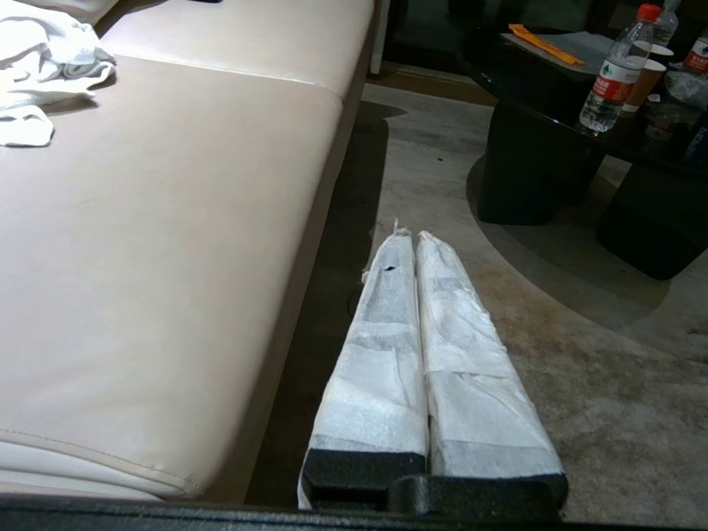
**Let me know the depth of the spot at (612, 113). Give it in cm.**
About 87.5 cm.

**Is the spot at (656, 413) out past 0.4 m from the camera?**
Yes.

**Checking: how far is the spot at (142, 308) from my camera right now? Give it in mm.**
About 429 mm.

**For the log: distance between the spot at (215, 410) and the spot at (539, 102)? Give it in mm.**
About 892 mm.

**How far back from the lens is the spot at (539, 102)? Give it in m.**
About 0.974 m.

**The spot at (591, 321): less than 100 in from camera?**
Yes.

